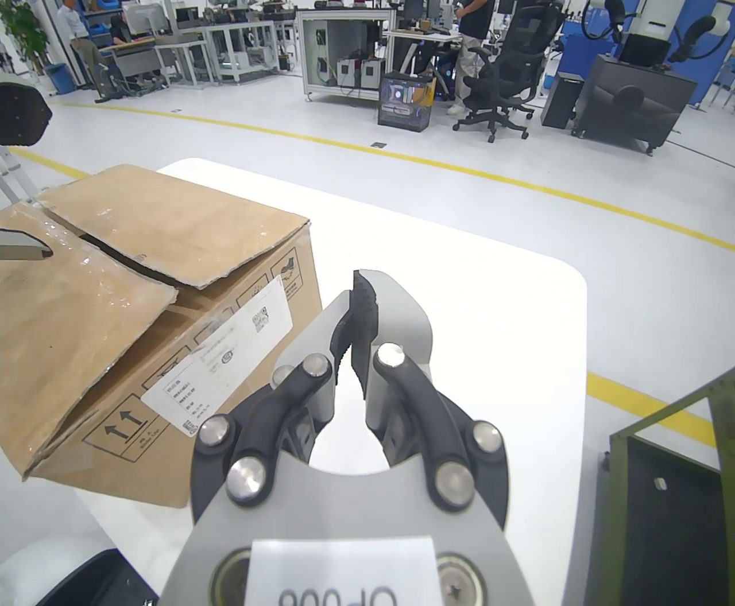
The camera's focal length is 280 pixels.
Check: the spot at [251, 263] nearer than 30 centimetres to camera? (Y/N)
Y

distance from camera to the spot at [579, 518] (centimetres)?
70.6

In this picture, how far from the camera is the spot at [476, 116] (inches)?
104.7

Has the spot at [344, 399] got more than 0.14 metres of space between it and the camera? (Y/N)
Y

